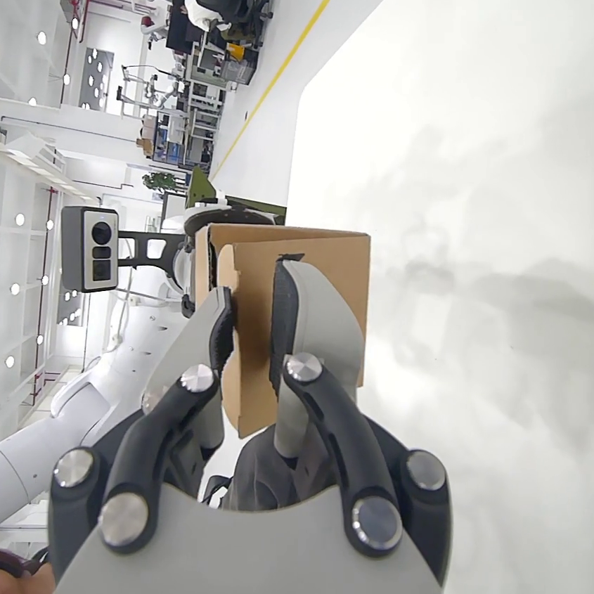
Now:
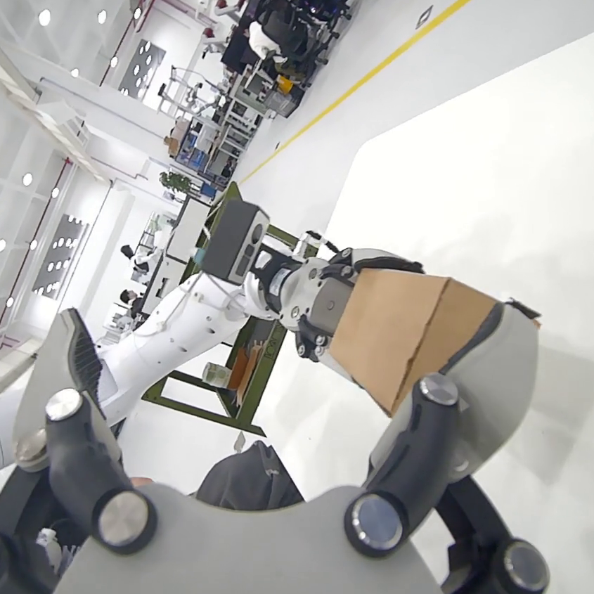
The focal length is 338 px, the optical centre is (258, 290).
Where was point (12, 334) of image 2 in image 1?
[51, 368]
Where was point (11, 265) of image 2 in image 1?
[30, 304]
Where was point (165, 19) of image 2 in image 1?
[104, 20]
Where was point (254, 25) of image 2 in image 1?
[189, 0]
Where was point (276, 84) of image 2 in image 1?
[228, 53]
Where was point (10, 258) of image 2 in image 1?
[28, 298]
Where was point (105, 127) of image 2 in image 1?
[77, 147]
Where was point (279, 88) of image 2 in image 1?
[232, 57]
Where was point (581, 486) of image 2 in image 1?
[562, 404]
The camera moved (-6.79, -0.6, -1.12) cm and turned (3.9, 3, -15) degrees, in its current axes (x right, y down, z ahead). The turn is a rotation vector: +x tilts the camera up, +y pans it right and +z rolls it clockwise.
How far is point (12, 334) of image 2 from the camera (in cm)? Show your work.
In image 1: (51, 368)
Lens distortion: small
Without the rotation = (51, 368) rotated by (-3.9, -3, 15) degrees = (6, 334)
Disparity in x = 6 - 12 = -6 px, too small to triangulate
Depth by eye: about 566.9 cm
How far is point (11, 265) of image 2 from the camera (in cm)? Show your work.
In image 1: (30, 304)
Lens distortion: small
Without the rotation = (30, 304) rotated by (-3.9, -3, 15) degrees = (5, 264)
Disparity in x = 5 - 11 = -6 px, too small to triangulate
Depth by eye: about 566.3 cm
